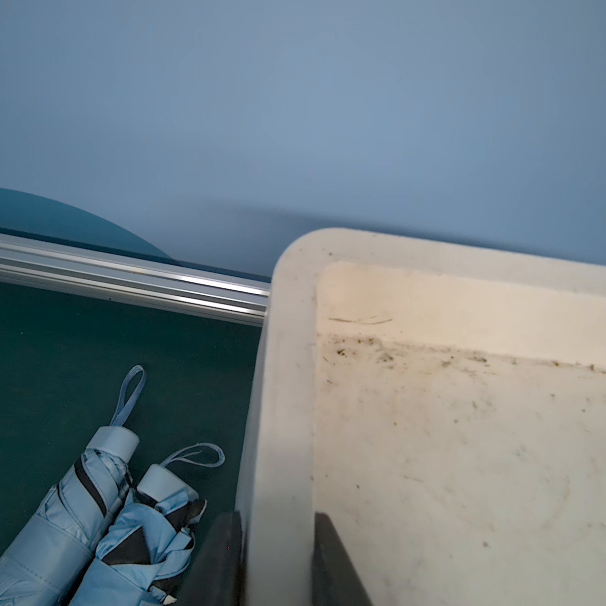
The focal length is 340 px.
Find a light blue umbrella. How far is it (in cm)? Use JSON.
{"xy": [31, 577], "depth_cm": 23.4}
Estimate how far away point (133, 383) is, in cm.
36.5
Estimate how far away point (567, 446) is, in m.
0.133
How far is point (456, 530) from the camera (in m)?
0.114
